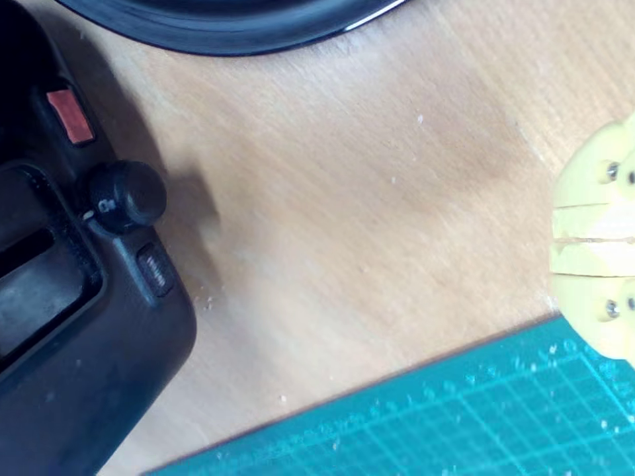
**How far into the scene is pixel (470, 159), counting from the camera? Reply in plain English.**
From the viewpoint of this photo, pixel (470, 159) is 24.4 cm away.

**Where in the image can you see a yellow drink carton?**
I don't see the yellow drink carton anywhere in the frame.

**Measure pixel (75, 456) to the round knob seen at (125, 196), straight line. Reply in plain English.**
The real-world distance between pixel (75, 456) and the round knob seen at (125, 196) is approximately 11.7 cm.

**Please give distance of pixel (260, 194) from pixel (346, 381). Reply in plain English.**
Taking depth into account, pixel (260, 194) and pixel (346, 381) are 13.9 cm apart.

